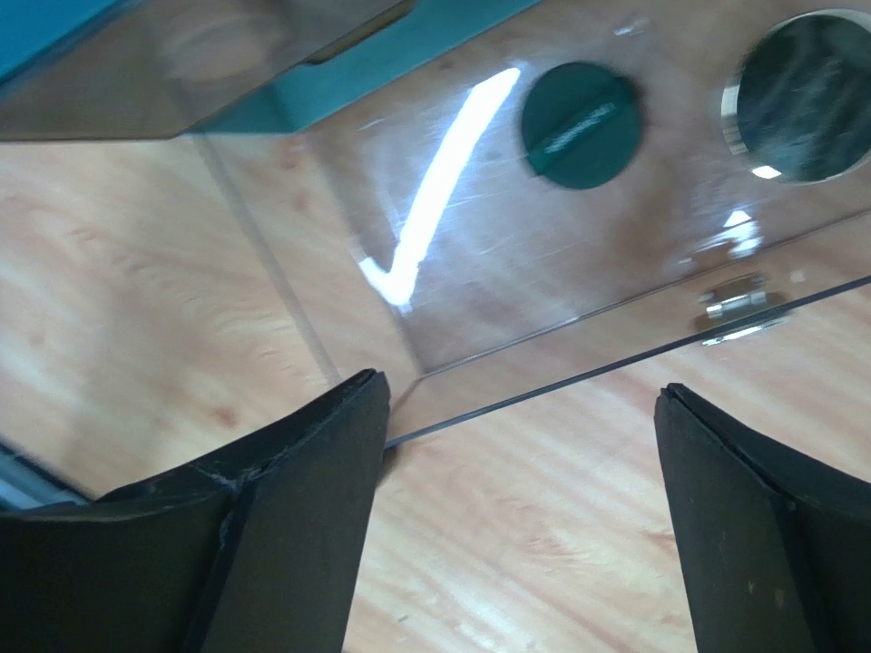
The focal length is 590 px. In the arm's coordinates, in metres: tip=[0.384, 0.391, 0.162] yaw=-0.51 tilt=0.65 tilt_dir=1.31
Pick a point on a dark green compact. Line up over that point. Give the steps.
Dark green compact: at (580, 125)
Going straight down, the gripper lands at: (578, 287)
Error right in the image ≈ 0.003 m
Error up in the image ≈ 0.073 m
Image right, in the arm's axes = (cos(yaw), sin(yaw)) = (cos(-0.51), sin(-0.51)) = (0.873, -0.488)
Image up, in the arm's axes = (-sin(yaw), cos(yaw)) = (0.488, 0.873)
Move = error right × image right + error up × image up = 0.003 × (0.873, -0.488) + 0.073 × (0.488, 0.873) = (0.038, 0.062) m
New position = tip + move = (0.384, 0.391) + (0.038, 0.062) = (0.422, 0.453) m
Distance to move = √(0.038² + 0.062²) = 0.073 m
Already lined up (within 0.02 m)? 0.073 ≥ 0.02, so no
